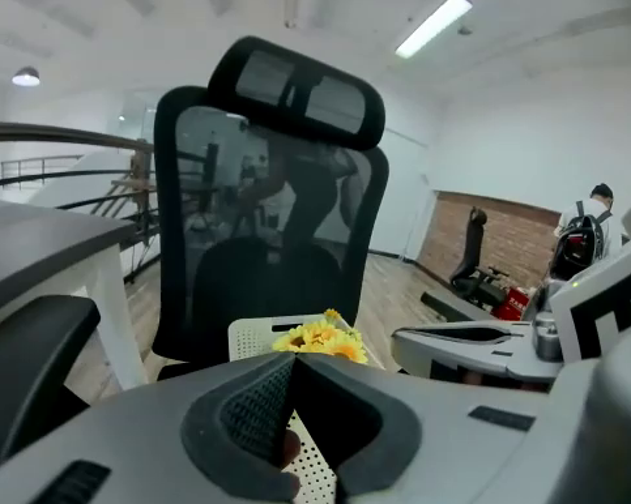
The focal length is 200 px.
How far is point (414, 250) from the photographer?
360.3 cm

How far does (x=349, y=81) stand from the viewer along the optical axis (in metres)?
0.341

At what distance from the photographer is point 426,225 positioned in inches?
135.59

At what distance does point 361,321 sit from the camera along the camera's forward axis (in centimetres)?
148.4

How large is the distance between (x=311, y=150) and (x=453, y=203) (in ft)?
11.220

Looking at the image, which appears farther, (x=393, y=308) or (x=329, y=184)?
(x=393, y=308)

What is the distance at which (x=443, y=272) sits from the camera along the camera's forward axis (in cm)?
293.5

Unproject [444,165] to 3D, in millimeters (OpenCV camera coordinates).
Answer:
(2246, -1491, 2996)

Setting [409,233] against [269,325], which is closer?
[269,325]

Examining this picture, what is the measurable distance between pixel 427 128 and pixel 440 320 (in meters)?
3.160

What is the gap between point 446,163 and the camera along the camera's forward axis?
295.8 cm

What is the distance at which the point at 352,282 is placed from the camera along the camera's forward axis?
470 mm

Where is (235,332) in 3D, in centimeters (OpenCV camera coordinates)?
(-14.6, 15.1, 33.3)

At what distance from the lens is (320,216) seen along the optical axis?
0.413 m

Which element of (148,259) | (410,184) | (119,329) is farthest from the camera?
(410,184)

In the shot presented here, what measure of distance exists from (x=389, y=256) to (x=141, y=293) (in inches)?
142.97

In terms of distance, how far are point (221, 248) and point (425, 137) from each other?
396.0cm

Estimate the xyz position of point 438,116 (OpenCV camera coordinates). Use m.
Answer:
(2.256, -2.425, 2.922)

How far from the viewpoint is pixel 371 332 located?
54.60 inches

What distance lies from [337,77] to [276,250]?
382 mm

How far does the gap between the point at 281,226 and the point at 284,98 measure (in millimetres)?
249

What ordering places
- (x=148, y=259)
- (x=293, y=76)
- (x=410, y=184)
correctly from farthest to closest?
1. (x=410, y=184)
2. (x=148, y=259)
3. (x=293, y=76)

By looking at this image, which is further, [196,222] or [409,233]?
[409,233]
